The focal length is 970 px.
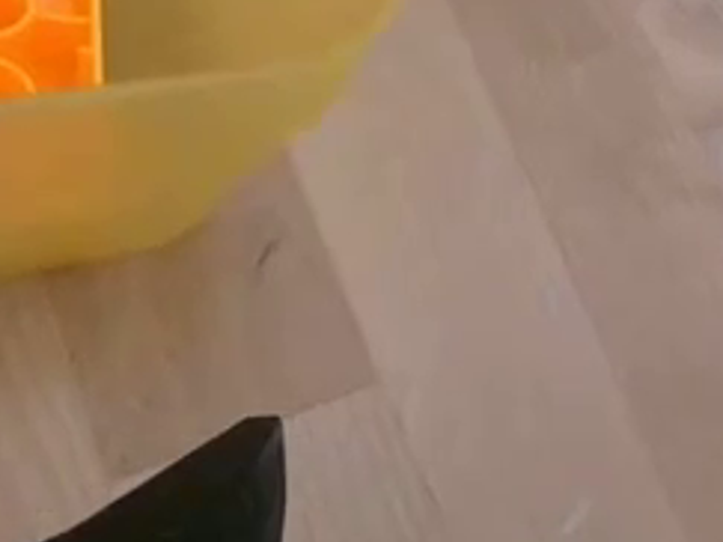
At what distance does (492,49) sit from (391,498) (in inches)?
3.75

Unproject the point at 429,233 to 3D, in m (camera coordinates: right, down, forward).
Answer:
(0.013, -0.007, 0.177)

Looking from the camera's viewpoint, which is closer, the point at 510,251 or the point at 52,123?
the point at 52,123

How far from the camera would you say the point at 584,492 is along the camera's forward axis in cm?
16.8

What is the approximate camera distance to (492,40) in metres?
0.198

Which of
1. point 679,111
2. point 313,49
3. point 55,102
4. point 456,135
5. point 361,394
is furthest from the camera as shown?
point 679,111

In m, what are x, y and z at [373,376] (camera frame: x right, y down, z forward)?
(0.002, 0.018, 0.163)

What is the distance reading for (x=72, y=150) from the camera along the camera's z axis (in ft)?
0.338

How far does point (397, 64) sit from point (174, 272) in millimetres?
63

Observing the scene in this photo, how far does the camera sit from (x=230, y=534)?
8.4cm

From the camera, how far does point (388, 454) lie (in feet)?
0.521

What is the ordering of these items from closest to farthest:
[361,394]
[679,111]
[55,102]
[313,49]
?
1. [55,102]
2. [313,49]
3. [361,394]
4. [679,111]

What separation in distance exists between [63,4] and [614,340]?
113 millimetres

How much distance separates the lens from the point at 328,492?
154 millimetres

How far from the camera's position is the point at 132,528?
7.7 cm

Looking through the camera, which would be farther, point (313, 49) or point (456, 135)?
point (456, 135)

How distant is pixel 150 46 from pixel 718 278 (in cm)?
12.1

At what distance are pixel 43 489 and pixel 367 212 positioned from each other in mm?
72

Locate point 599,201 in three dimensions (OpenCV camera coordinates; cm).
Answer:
(4.9, -1.4, 19.3)

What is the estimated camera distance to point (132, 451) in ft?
0.482

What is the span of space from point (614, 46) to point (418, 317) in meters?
0.083

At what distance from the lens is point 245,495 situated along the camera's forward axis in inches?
3.44

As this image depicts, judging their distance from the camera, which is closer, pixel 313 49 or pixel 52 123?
pixel 52 123
